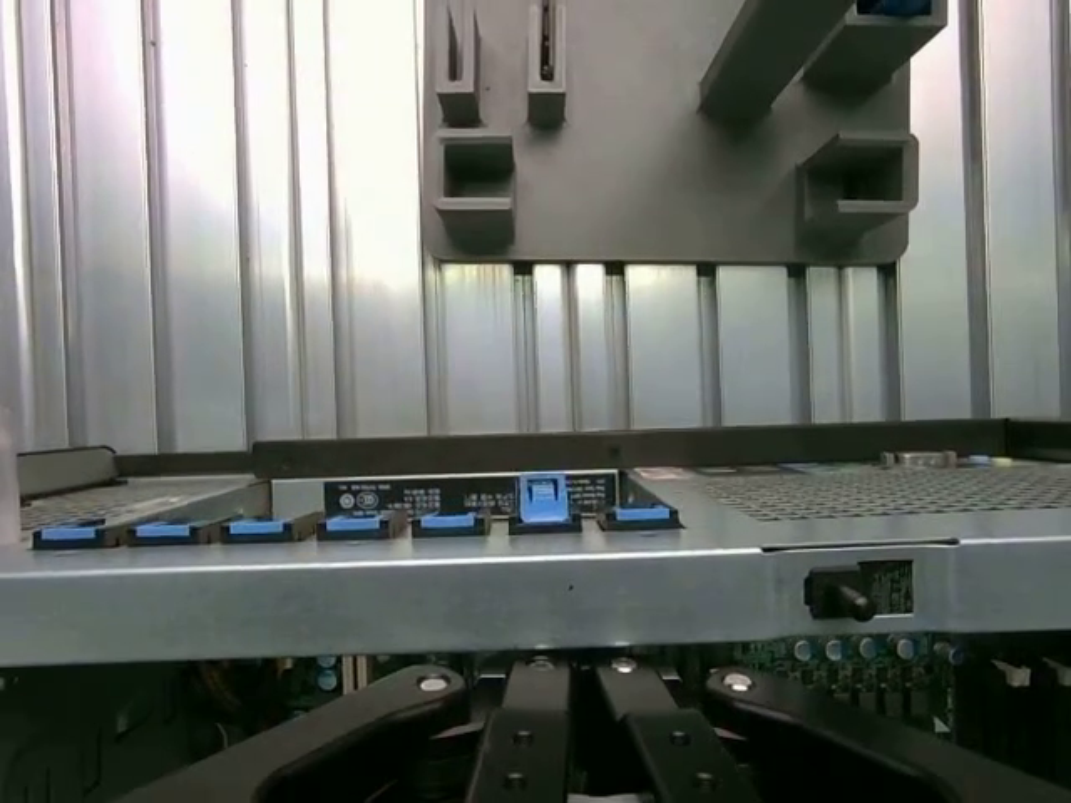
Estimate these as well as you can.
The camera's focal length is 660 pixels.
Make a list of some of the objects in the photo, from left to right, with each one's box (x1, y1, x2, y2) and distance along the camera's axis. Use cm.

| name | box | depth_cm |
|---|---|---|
| metal server chassis | [0, 422, 1071, 666] | 11.7 |
| gray plastic tool holder | [423, 0, 947, 266] | 28.1 |
| green circuit board | [730, 634, 959, 734] | 26.4 |

